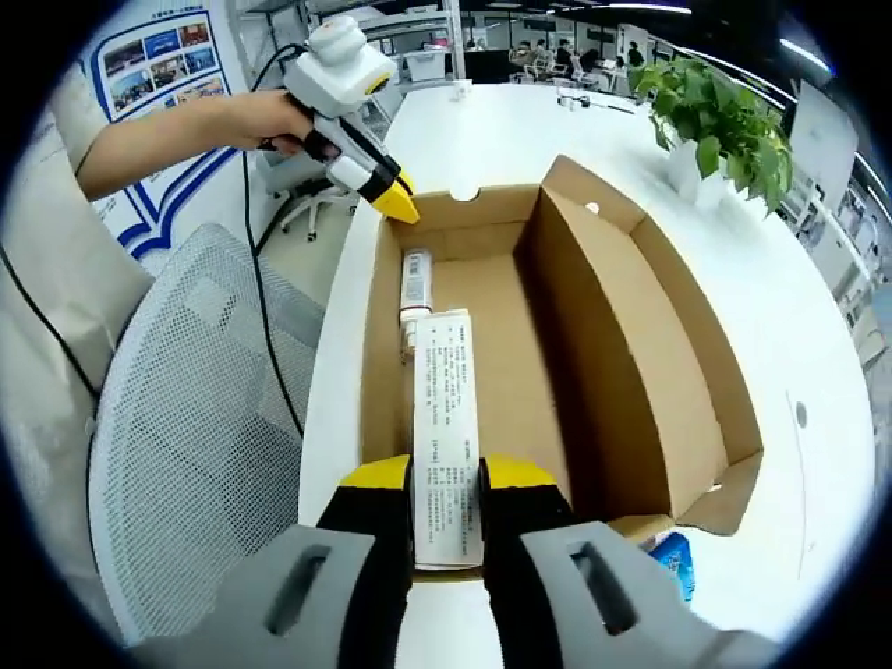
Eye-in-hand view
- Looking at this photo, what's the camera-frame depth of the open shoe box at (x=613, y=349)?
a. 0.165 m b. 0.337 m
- a.
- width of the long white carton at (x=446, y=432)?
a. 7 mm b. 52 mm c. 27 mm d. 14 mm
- c.
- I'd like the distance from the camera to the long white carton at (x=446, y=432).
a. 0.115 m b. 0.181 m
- a.
